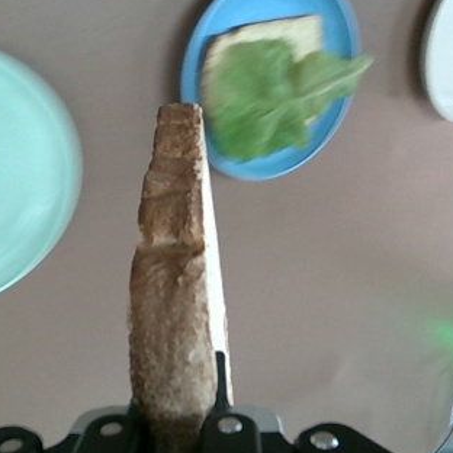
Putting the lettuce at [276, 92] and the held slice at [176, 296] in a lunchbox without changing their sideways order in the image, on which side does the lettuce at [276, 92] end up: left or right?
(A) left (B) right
(B) right
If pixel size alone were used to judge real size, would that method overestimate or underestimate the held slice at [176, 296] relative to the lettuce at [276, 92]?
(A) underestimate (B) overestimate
(B) overestimate
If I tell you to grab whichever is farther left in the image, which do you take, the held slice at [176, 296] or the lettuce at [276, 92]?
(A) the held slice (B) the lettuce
(A) the held slice
